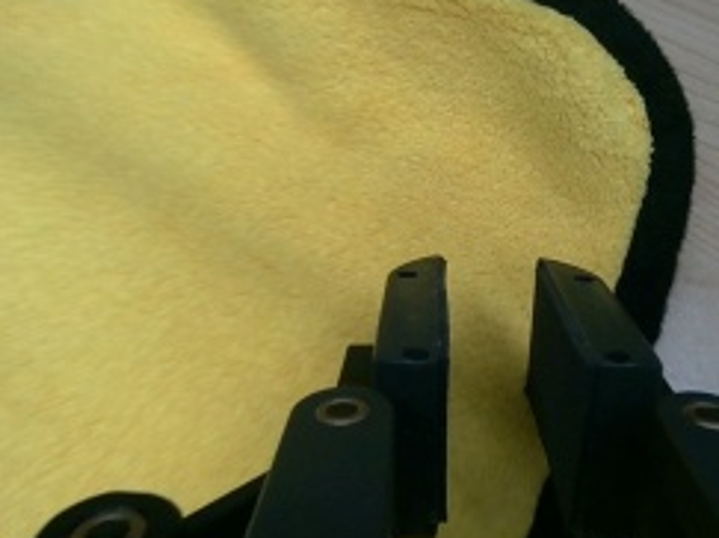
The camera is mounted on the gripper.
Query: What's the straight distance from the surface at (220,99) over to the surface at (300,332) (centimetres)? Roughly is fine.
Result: Roughly 6 cm.
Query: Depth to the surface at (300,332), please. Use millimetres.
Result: The surface at (300,332) sits about 119 mm away.
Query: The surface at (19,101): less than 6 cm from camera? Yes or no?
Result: no
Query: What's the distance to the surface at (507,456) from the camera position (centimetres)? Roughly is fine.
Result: 9 cm or so.
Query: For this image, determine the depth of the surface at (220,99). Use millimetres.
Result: The depth is 147 mm.
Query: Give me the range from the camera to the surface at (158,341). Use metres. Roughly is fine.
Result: The surface at (158,341) sits about 0.12 m away.
